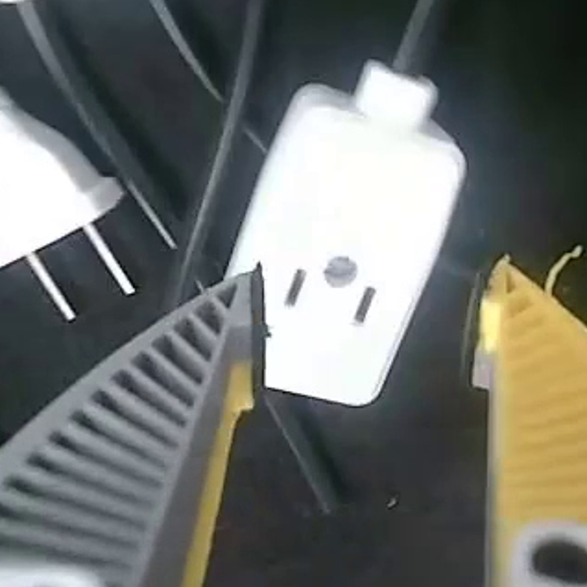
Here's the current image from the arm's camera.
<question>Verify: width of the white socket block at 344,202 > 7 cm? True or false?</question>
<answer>false</answer>
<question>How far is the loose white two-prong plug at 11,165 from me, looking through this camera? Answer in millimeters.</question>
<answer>139 mm</answer>
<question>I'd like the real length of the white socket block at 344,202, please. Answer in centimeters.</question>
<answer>5.6 cm</answer>
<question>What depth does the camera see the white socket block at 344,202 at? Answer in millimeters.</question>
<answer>130 mm</answer>
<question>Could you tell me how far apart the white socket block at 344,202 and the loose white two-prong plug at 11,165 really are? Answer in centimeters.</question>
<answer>5.6 cm</answer>
